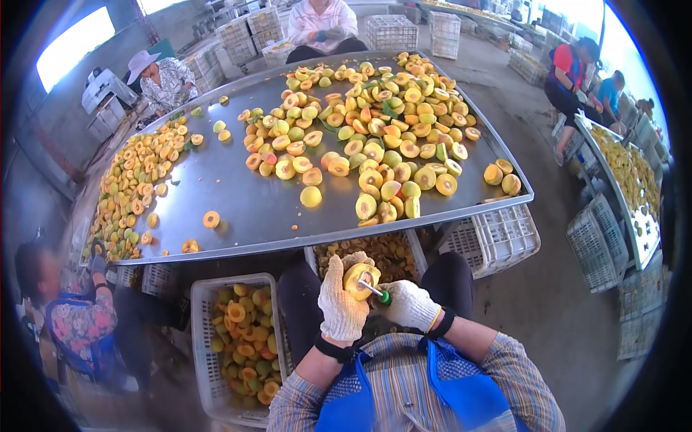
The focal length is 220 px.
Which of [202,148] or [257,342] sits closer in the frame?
[257,342]

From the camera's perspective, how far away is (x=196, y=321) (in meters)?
0.611

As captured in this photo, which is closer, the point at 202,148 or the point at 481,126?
the point at 481,126

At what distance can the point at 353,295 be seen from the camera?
1.151ft

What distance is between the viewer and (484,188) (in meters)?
0.600

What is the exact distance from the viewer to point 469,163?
643 millimetres

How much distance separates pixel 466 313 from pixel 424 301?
9.02 inches

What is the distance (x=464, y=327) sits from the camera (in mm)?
306

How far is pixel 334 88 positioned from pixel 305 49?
689 millimetres

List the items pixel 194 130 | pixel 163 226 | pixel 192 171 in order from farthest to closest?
pixel 194 130 > pixel 192 171 > pixel 163 226

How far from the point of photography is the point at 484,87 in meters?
1.500

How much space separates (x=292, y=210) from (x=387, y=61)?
3.427 ft

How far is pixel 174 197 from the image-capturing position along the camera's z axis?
2.412ft

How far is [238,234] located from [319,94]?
28.28 inches

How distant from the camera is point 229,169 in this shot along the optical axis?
2.464ft

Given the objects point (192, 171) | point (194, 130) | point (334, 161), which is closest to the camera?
point (334, 161)

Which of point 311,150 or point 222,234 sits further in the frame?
point 311,150

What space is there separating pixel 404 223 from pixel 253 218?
428 mm

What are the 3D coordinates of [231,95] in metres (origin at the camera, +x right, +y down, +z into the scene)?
(-0.641, -0.711, 1.069)

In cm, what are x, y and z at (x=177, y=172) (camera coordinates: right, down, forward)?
(-74.5, -19.1, 80.3)

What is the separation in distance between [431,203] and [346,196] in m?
0.258

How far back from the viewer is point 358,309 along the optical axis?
32.8 cm

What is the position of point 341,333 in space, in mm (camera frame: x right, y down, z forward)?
(4, 182, 302)
